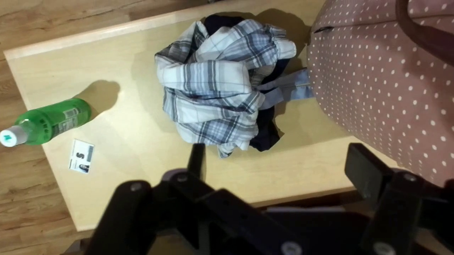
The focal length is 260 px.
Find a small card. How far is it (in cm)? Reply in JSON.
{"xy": [81, 156], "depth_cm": 66.5}
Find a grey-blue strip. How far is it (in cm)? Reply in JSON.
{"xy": [293, 85], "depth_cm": 59.7}
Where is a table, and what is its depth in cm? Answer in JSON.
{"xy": [105, 182], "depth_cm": 68.4}
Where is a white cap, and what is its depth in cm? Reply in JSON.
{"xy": [12, 136], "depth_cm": 43.3}
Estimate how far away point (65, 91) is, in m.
0.621
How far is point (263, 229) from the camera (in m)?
0.077
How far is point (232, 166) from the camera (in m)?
0.659
